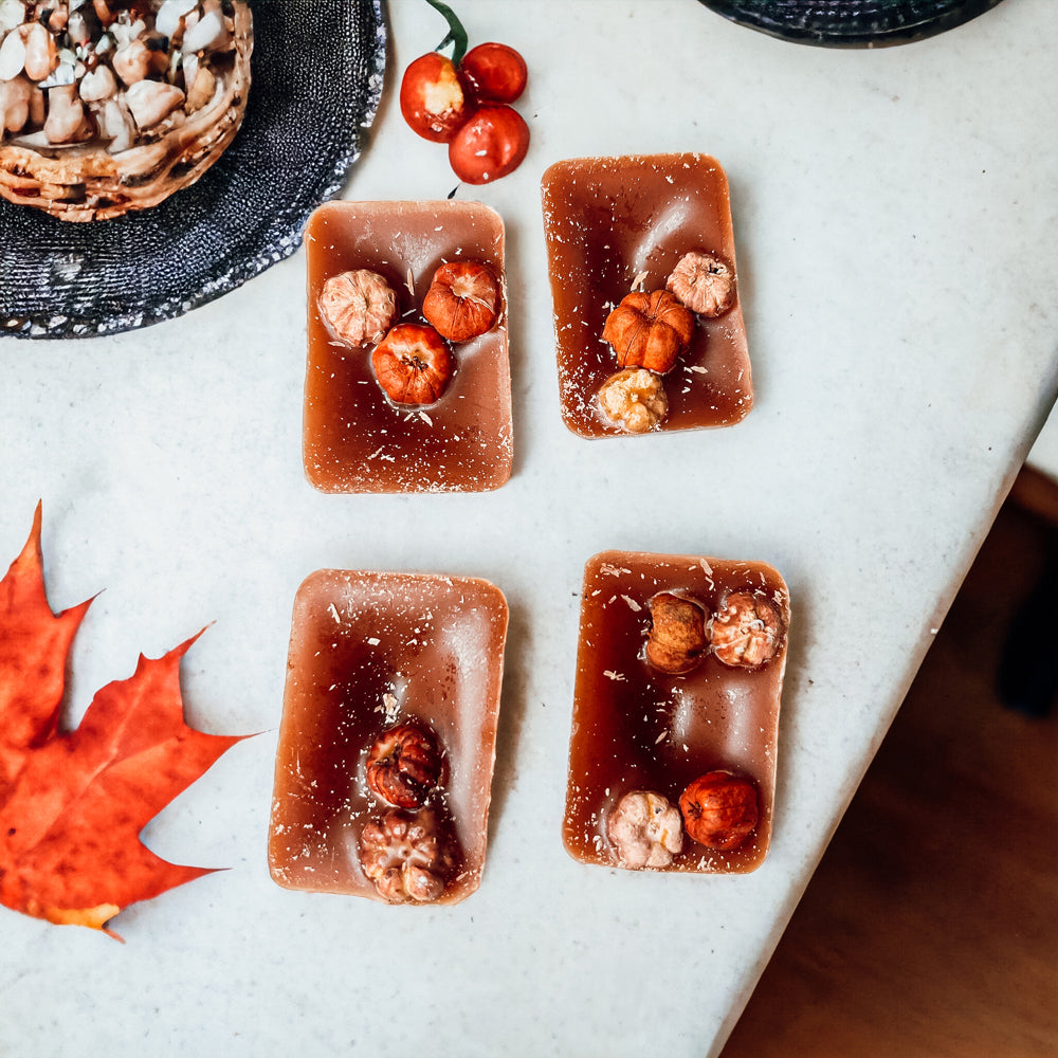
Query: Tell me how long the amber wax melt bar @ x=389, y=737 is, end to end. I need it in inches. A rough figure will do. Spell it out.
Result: Three inches
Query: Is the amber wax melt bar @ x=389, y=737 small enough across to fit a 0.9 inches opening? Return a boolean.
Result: False
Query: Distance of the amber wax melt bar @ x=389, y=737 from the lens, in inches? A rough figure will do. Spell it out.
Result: Ten inches
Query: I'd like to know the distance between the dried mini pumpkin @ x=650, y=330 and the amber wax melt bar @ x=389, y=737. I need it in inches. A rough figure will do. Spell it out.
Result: Four inches
